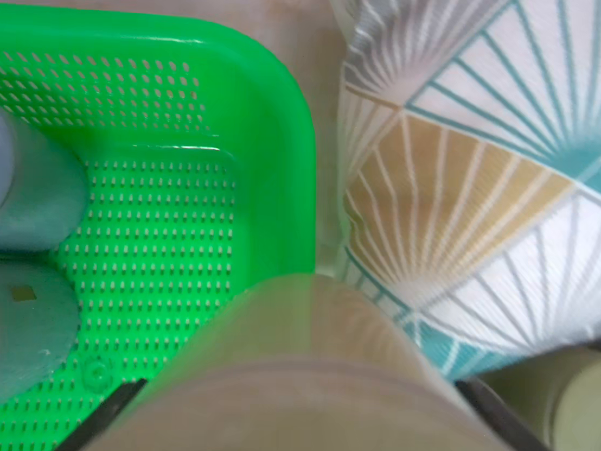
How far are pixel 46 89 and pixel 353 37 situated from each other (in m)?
0.18

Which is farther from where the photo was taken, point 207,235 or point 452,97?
point 207,235

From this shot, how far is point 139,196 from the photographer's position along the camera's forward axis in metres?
0.26

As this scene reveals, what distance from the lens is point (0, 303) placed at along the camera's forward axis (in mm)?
179

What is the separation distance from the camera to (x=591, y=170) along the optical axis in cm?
13.6

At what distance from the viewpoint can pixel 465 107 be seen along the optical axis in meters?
0.14

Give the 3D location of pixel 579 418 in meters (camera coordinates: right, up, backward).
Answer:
(0.141, -0.091, -0.194)

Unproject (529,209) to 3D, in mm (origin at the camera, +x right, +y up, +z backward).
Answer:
(86, 6, -138)

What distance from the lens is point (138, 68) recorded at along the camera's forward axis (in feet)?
0.65

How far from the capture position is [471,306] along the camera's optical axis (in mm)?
146

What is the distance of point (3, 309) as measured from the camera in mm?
179

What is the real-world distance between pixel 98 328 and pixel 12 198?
10.7 centimetres

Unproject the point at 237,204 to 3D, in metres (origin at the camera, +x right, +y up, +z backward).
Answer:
(-0.047, 0.015, -0.271)

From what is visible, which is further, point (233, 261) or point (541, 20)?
point (233, 261)

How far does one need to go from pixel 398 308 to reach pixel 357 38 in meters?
0.12

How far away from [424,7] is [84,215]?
0.811ft

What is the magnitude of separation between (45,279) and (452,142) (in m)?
0.24

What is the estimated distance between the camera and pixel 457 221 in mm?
143

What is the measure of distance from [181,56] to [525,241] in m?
0.18

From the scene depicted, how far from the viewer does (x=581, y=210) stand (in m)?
0.14

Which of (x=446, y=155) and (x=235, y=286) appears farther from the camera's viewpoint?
(x=235, y=286)
